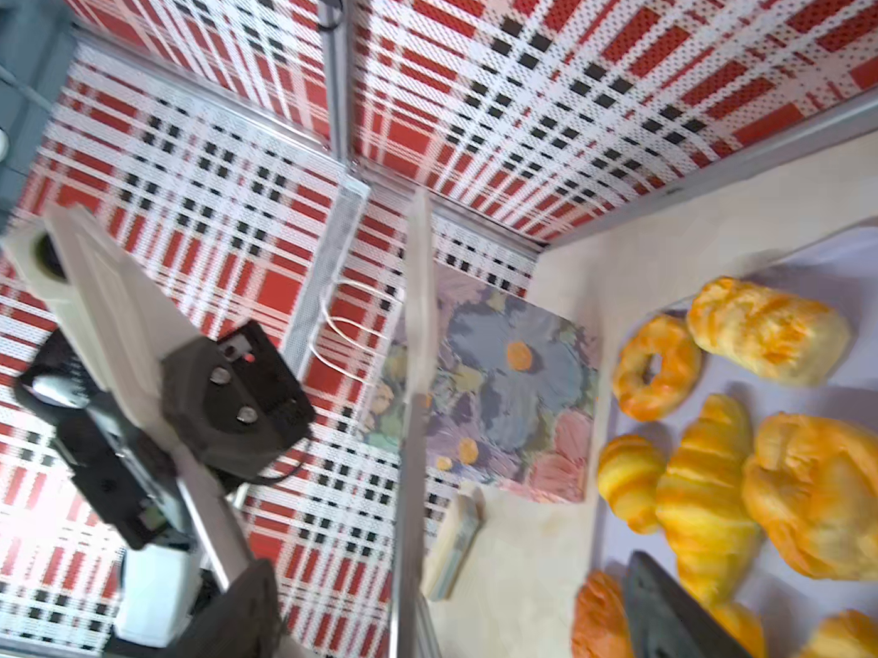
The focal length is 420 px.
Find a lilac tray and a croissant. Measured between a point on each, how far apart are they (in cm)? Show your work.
Lilac tray: pixel (858, 271), depth ≈ 29.3 cm
Croissant: pixel (774, 332), depth ≈ 29.4 cm
Difference across the image ≈ 7.0 cm
Depth difference = 29.4 - 29.3 = 0.1 cm
Straight-line distance = √(difference across the image² + depth difference²) = √(7.0² + 0.1²) = 7.0 cm
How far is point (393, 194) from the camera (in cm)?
88.9
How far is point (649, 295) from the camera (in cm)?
50.8
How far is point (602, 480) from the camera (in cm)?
40.4
